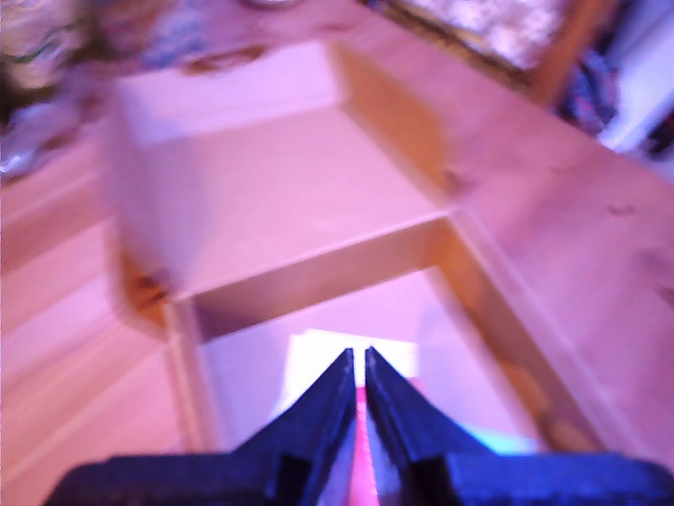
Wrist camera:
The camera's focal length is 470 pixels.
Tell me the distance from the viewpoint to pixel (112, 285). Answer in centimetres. That's 33.7 cm.
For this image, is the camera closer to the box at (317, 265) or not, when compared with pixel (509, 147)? yep
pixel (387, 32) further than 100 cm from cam nope
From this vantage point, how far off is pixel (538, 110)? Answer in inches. About 19.5 in.
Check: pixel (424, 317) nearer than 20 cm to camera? nope
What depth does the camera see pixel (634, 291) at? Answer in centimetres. Pixel (634, 291) sits about 36.3 cm away.
